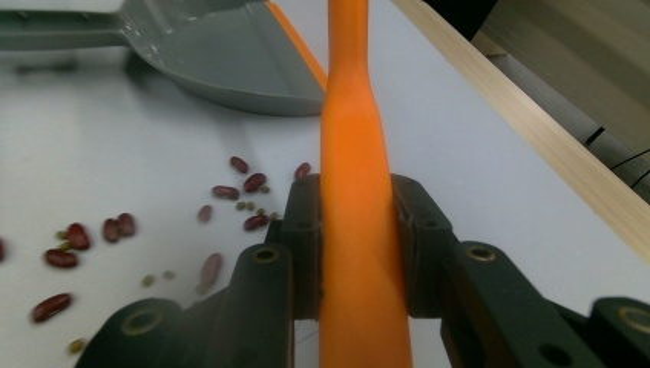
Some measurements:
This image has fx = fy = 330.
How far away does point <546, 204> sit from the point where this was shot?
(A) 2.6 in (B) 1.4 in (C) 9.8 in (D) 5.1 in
(C) 9.8 in
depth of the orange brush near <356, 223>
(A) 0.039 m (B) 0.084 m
(B) 0.084 m
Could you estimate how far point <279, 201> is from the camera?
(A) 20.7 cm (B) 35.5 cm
(A) 20.7 cm
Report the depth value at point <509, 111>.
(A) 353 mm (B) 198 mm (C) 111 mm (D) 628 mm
(A) 353 mm
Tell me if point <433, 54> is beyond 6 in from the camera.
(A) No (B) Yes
(B) Yes
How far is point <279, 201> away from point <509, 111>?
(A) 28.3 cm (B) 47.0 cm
(A) 28.3 cm
